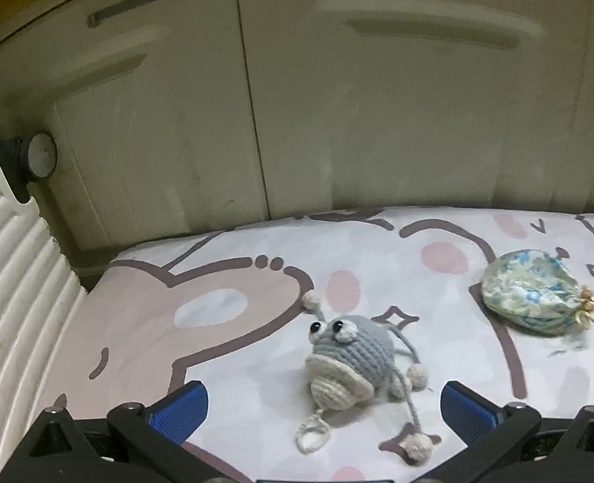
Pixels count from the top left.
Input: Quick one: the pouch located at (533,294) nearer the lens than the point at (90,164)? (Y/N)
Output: Y
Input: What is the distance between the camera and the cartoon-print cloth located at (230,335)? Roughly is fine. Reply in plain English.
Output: The depth is 27 centimetres.
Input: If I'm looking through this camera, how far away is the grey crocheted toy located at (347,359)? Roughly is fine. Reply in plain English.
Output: Roughly 19 centimetres from the viewpoint.
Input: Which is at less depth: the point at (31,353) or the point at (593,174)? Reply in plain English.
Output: I'd say the point at (31,353).
